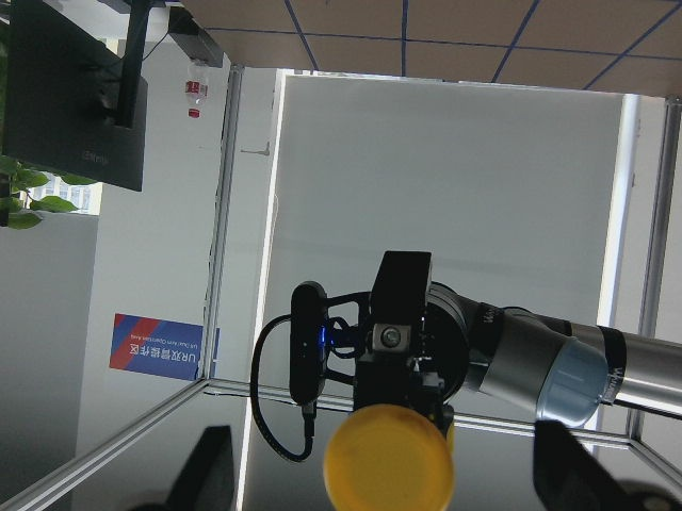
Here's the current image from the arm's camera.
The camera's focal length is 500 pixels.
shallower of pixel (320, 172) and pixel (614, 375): Pixel (614, 375).
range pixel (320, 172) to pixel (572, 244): 1.3 meters.
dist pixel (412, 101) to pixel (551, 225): 0.9 meters.
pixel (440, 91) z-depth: 2.5 meters.
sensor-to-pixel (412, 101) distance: 2.6 meters.
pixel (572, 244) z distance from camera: 2.5 meters.
